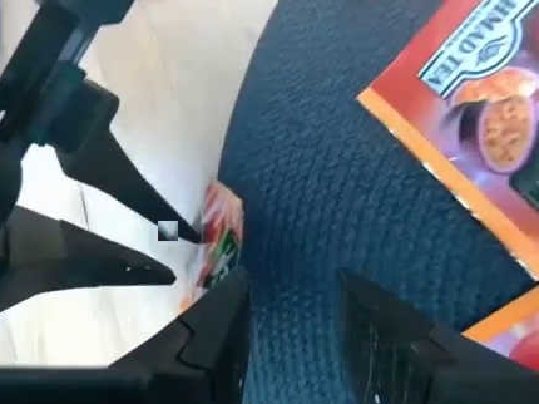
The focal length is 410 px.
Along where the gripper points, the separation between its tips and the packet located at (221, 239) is 6.4 centimetres.
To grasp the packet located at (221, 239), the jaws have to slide left.
